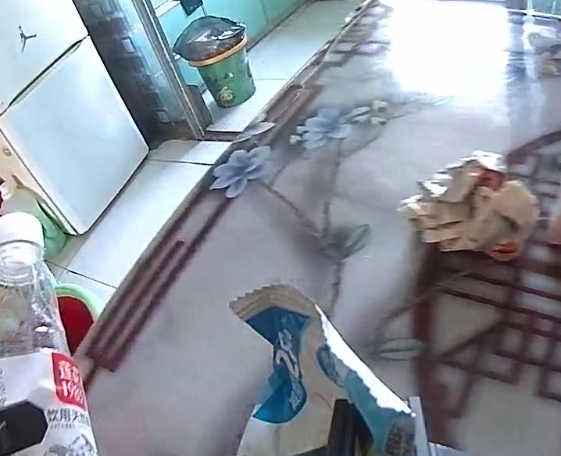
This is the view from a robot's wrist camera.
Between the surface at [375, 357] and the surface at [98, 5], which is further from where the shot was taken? surface at [98, 5]
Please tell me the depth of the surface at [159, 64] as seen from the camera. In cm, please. 177.4
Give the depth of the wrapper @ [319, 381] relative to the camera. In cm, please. 12.7
